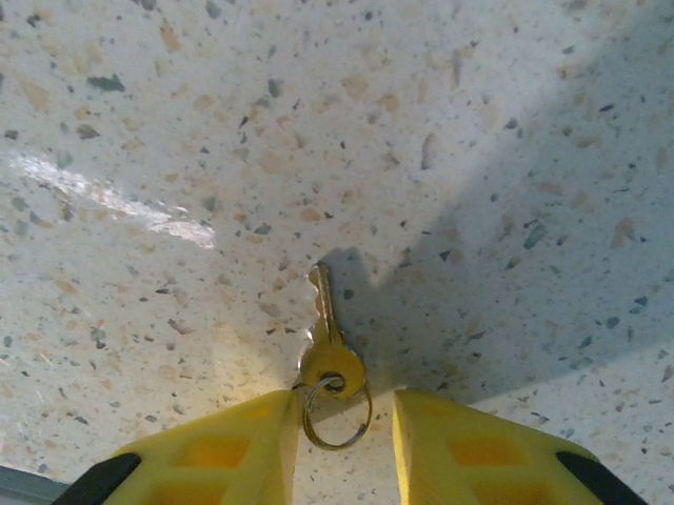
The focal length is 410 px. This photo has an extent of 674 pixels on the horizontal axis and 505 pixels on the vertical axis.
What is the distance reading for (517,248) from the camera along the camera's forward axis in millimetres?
79

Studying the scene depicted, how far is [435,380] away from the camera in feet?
0.298

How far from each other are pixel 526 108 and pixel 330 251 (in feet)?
0.138

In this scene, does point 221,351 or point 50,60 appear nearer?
point 50,60

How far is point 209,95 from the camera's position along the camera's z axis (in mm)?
68

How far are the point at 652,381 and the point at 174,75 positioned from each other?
0.115m

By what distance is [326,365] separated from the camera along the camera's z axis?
0.086 m

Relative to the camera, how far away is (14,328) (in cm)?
8.5

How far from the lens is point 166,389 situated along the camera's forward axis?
9.2 cm

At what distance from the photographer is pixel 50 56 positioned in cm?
6.5

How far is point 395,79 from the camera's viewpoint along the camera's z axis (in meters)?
0.067

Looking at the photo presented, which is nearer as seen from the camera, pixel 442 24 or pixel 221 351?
pixel 442 24

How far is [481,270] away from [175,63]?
6.6 cm

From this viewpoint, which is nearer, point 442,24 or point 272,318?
point 442,24

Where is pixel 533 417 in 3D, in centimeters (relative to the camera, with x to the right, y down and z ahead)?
(4.5, 3.7, 9.5)

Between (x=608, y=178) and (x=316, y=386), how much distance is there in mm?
69

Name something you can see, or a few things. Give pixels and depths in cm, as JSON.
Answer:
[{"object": "key", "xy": [329, 337], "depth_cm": 8.5}]

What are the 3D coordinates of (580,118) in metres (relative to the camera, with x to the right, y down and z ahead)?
(0.041, -0.023, 0.069)
